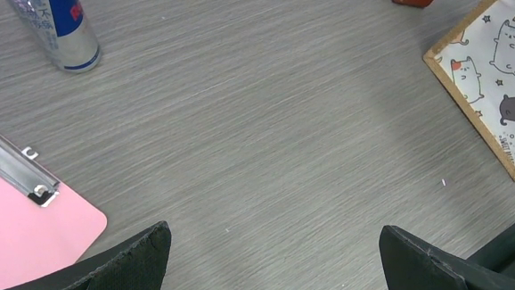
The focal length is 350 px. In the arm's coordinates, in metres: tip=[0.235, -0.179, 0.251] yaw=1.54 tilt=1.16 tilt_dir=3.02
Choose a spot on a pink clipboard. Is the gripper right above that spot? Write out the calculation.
Pink clipboard: pixel (46, 229)
Spot straight below the gripper: (233, 262)
Offset right in the picture ≈ -0.182 m
Offset up in the picture ≈ 0.029 m
Picture right, in the arm's axes = (cos(yaw), sin(yaw)) = (cos(1.54), sin(1.54)) = (0.031, 1.000)
Picture up, in the arm's axes = (-sin(yaw), cos(yaw)) = (-1.000, 0.031)
Move = offset right × picture right + offset up × picture up = -0.182 × (0.031, 1.000) + 0.029 × (-1.000, 0.031) = (-0.035, -0.181) m
Target = tip + move = (0.235, -0.179) + (-0.035, -0.181) = (0.200, -0.360) m
Distance to move = √((-0.035)² + (-0.181)²) = 0.184 m
Lined up (within 0.02 m)? 0.184 ≥ 0.02, so no
